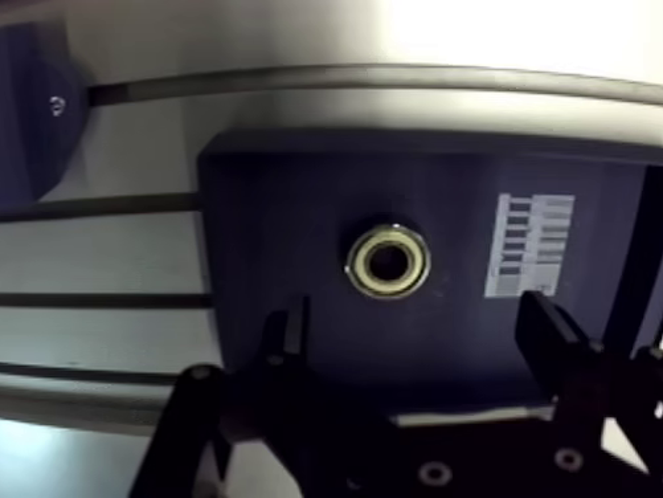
1. How far into the scene is the white label @ <530, 245>, counting from the camera? Measure in metres.
around 0.212 m
2. Where along the depth axis is the point at <19, 58>, counting from the camera? Measure in metres.
around 0.163 m
3. How far does the point at <429, 266> lie from the point of view of this shot? Measure in metres.
around 0.206 m
4. Tell me if the dark blue tray @ <285, 199> is farther away than the point at <250, 429>.
yes
5. Could you estimate how far the point at <25, 150> is from the camera? Measure in metres.
around 0.174 m
6. What's the distance to the point at <224, 292> from the camera position? Measure in metres.
around 0.200 m
7. Give the depth of the point at <651, 293> relative to the camera. Measure in metres.
around 0.199 m
8. Quick check: how far is the point at <19, 58> from the dark blue tray @ <285, 199>? Measure in metres.
around 0.125 m
